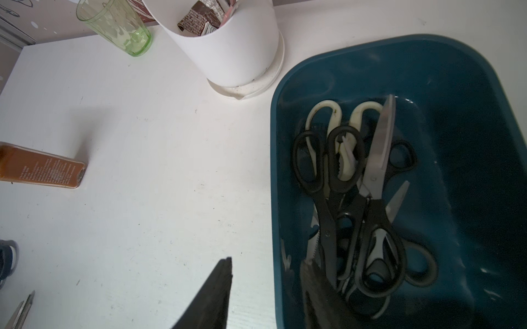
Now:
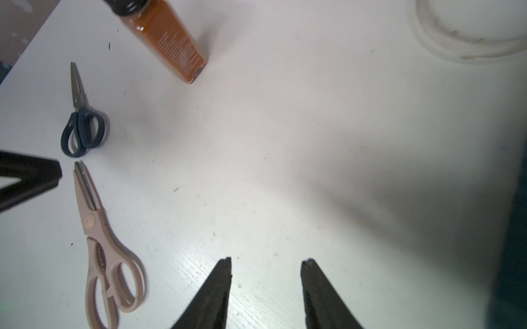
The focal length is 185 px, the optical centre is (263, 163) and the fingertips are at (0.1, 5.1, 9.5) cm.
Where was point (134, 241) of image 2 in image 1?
out of view
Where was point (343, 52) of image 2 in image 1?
[176, 118]
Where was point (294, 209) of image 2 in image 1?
[165, 256]
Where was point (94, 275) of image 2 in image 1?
out of view
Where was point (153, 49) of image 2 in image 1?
[21, 181]
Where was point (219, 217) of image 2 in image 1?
[114, 290]
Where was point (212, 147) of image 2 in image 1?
[100, 233]
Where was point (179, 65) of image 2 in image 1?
[55, 180]
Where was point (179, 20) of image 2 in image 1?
[38, 151]
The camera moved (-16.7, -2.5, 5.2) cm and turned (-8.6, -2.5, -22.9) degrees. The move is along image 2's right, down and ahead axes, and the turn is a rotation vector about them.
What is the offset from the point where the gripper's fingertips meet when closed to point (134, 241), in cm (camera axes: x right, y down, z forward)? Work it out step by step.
Match in image 1: out of view, so can't triangulate
Depth by eye ≈ 21.8 cm
Right of the camera ≈ -15.2 cm
Down from the camera ≈ 8.6 cm
Offset = (right, down, depth) - fingertips = (-15.2, 8.6, 21.8) - (0.1, 5.1, 9.5) = (-15.3, 3.5, 12.3) cm
Between the fingers? no
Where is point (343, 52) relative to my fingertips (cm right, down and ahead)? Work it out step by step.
Match in image 1: (176, 118)
Lens distortion: small
Without the rotation = (176, 118) rotated by (8.6, 2.5, 22.9) degrees = (211, 58)
Parallax in x = 211 - 343 = -132 px
Pixels from centre = 211 - 263 = -52 px
Depth = (focal length · move right - pixels from centre · move ahead) / parallax = (185 · (-16.7) - (-52) · 5.2) / (-132) = (-3089.5 - (-270.4)) / (-132) = -2819.1 / (-132) = 21.4 cm
Right of the camera ≈ 9.2 cm
Down from the camera ≈ -12.0 cm
Offset = (right, down, depth) - fingertips = (9.2, -12.0, 21.4) - (0.1, 5.1, 9.5) = (9.1, -17.1, 11.9) cm
Between the fingers? no
